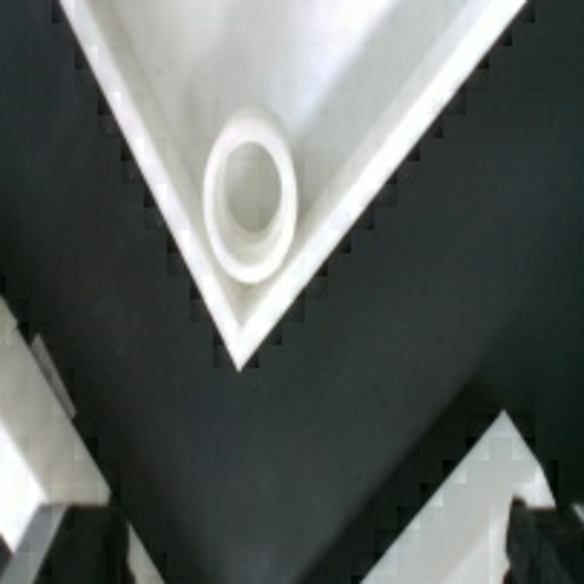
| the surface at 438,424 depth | 0.205 metres. |
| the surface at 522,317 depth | 0.200 metres. |
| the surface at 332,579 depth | 0.215 metres. |
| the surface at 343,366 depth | 0.199 metres. |
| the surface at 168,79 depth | 0.175 metres. |
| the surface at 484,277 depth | 0.196 metres. |
